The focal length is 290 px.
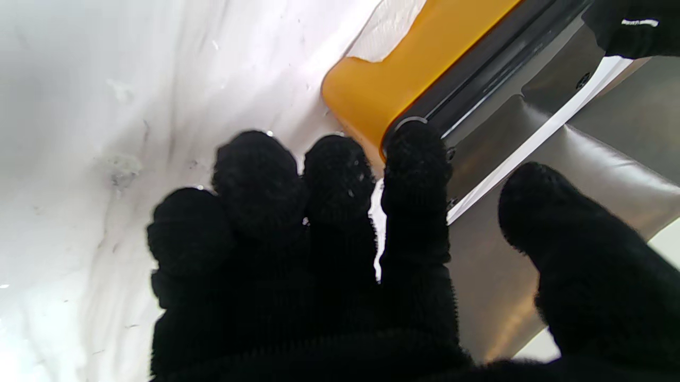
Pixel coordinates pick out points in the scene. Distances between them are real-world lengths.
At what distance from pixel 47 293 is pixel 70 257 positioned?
1.15 inches

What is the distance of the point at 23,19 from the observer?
3.66 inches

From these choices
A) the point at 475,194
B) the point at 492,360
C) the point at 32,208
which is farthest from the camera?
the point at 475,194

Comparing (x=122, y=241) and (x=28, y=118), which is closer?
(x=28, y=118)

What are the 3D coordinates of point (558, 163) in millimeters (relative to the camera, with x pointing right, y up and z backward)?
(348, 46, -457)

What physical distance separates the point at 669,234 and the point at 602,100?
0.24 metres

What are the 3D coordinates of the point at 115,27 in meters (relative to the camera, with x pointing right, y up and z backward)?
(-0.083, 0.062, -0.107)

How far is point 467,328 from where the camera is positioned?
39.8 centimetres

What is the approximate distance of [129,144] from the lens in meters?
0.14

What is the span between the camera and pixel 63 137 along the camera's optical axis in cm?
11.9

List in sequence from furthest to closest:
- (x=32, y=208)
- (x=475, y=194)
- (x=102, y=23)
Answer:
(x=475, y=194), (x=32, y=208), (x=102, y=23)

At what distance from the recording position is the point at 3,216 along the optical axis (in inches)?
4.88

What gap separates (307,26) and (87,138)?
0.370 feet

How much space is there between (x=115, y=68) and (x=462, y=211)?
0.47 meters

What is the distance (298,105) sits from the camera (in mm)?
172

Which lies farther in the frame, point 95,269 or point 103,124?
point 95,269

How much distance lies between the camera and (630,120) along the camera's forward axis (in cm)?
44.4

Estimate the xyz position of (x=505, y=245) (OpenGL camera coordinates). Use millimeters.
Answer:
(248, -79, -430)

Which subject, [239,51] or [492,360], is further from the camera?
[492,360]

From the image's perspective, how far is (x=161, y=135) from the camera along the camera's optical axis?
140 mm

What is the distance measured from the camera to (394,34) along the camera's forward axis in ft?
0.58

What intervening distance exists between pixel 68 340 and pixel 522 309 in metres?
0.47

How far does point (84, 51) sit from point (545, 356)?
49.6 centimetres
